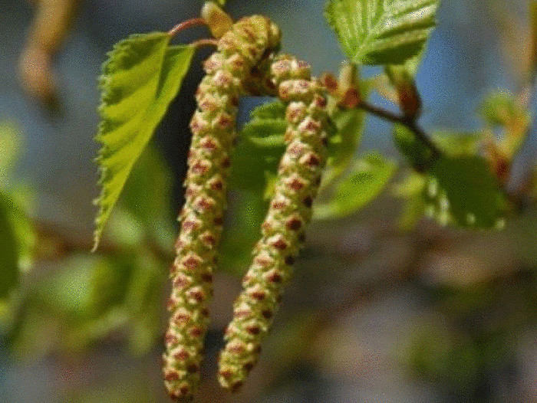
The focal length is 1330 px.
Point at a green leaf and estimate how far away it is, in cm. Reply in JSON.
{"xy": [133, 107], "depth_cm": 16.1}
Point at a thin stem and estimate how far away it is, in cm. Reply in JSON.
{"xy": [403, 122], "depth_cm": 19.1}
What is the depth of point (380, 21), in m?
0.174
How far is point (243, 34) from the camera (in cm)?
15.8
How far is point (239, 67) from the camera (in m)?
0.156
